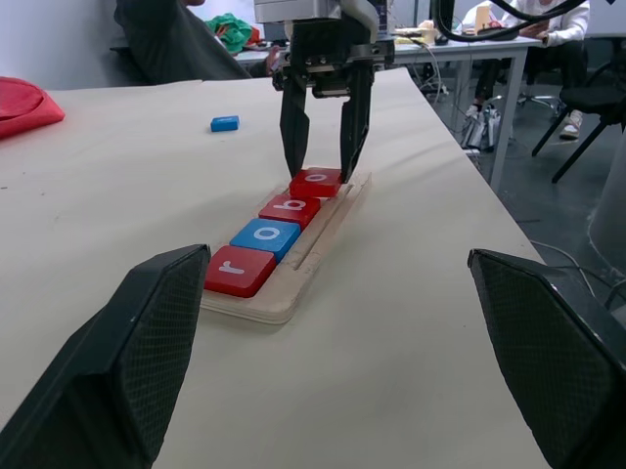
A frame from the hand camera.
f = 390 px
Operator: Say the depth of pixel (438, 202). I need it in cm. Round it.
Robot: 27 cm
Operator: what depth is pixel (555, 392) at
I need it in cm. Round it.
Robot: 7 cm
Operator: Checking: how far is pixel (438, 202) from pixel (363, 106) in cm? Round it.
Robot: 9 cm
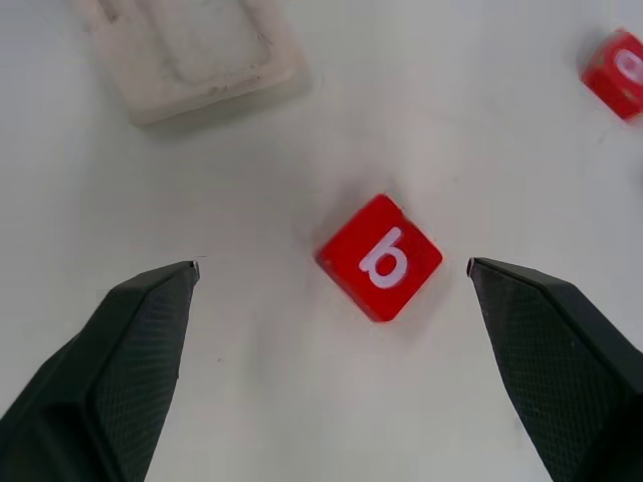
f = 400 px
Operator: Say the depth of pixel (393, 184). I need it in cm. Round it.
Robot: 15 cm
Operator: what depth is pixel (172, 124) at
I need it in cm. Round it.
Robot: 14 cm
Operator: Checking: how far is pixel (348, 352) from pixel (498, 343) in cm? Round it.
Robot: 6 cm
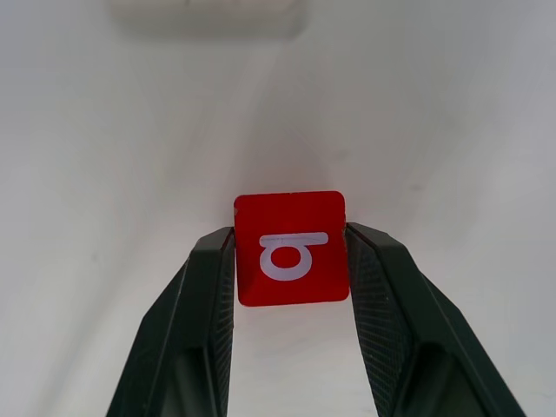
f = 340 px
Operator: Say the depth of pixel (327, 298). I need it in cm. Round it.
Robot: 10 cm
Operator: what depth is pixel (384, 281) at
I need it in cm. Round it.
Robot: 7 cm
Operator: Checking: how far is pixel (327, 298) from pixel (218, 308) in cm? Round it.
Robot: 4 cm
